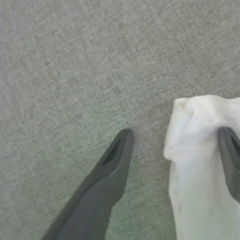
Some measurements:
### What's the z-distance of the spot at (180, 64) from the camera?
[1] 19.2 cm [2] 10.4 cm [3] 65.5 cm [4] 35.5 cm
2

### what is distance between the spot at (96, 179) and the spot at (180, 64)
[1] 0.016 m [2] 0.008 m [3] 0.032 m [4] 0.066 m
4

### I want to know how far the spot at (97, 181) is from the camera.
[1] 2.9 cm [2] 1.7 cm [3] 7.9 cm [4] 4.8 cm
3

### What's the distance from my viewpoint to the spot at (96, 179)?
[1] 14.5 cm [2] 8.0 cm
2

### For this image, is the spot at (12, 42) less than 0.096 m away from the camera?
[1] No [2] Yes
1

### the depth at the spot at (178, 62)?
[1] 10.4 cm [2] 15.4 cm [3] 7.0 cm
1

